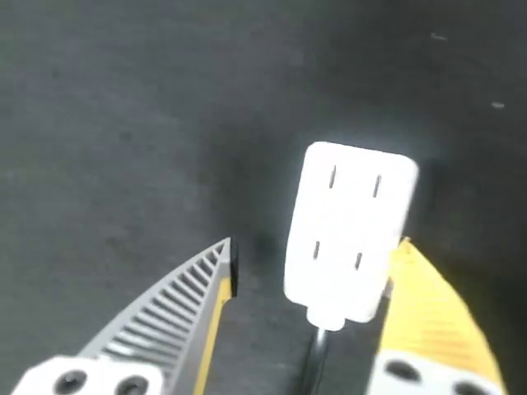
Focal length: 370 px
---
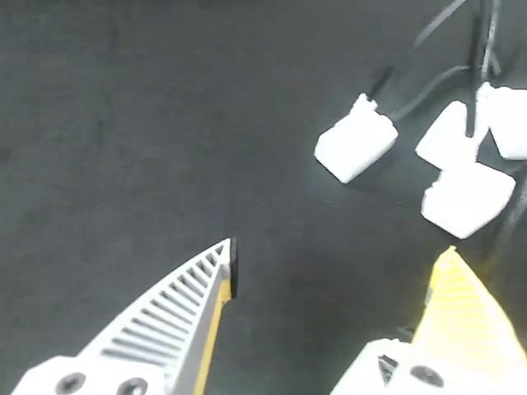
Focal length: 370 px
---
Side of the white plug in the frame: right.
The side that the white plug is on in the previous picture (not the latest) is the right.
